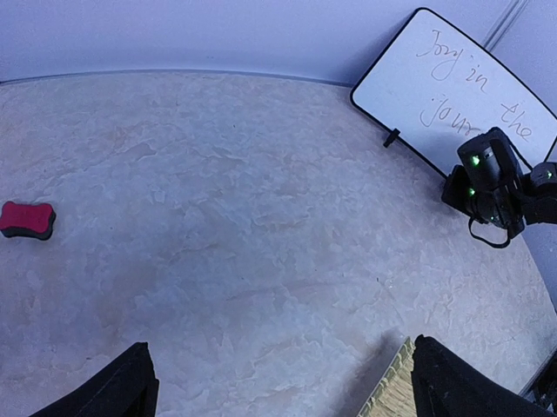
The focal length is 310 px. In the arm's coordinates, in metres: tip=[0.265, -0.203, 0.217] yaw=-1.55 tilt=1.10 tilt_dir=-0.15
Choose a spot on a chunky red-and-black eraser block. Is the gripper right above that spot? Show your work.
Chunky red-and-black eraser block: at (26, 221)
Where the gripper would land: (211, 383)
Error right in the picture ≈ -0.228 m
Error up in the picture ≈ 0.128 m
Picture right, in the arm's axes = (cos(yaw), sin(yaw)) = (cos(-1.55), sin(-1.55)) = (0.021, -1.000)
Picture up, in the arm's axes = (-sin(yaw), cos(yaw)) = (1.000, 0.021)
Move = error right × picture right + error up × picture up = -0.228 × (0.021, -1.000) + 0.128 × (1.000, 0.021) = (0.123, 0.231) m
Target = tip + move = (0.265, -0.203) + (0.123, 0.231) = (0.388, 0.028) m
Distance to move = √(0.123² + 0.231²) = 0.262 m
Lined up (within 0.02 m)? 0.262 ≥ 0.02, so no
